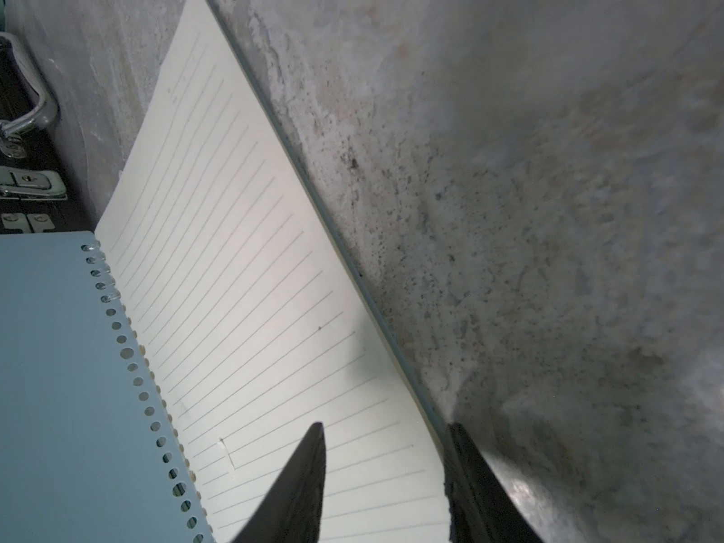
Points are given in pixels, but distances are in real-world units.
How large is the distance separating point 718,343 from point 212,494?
24.1 centimetres

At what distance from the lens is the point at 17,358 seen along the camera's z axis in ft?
0.584

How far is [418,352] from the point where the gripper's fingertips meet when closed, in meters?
0.029

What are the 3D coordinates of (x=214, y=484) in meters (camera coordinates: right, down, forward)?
(-0.089, 0.120, 0.191)

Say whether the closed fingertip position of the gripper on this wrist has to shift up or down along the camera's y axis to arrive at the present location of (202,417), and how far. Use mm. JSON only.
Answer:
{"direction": "down", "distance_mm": 31}

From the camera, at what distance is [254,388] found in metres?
0.155

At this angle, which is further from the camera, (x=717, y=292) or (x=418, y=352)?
(x=418, y=352)

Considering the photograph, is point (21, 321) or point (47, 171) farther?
point (47, 171)

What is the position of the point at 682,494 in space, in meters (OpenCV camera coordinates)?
(0.076, 0.049, 0.068)

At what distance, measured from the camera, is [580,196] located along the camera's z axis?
2.85 inches

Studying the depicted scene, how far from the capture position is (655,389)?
0.069 metres

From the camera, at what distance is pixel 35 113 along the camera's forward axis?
251 millimetres

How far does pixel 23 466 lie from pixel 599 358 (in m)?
0.252

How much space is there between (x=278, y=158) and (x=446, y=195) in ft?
0.237

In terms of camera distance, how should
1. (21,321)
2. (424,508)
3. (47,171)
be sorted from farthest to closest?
(47,171) → (21,321) → (424,508)

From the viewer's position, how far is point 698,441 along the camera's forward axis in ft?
0.214

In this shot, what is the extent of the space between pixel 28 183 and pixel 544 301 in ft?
1.085

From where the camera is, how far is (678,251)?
63mm

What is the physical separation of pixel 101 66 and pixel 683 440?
32.4 centimetres

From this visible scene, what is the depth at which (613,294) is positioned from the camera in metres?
0.071

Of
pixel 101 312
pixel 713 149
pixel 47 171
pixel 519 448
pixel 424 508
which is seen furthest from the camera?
pixel 47 171

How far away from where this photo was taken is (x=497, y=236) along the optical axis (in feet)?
0.277

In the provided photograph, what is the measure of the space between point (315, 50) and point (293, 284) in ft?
0.272

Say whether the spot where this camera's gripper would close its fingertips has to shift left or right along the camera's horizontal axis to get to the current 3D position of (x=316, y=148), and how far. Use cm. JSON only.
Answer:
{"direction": "left", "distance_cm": 2.3}

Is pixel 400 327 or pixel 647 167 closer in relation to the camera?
pixel 647 167

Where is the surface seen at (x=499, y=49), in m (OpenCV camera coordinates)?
(0.037, -0.055, 0.078)

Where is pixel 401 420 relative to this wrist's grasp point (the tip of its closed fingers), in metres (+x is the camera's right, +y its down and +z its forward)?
(0.008, 0.000, 0.013)
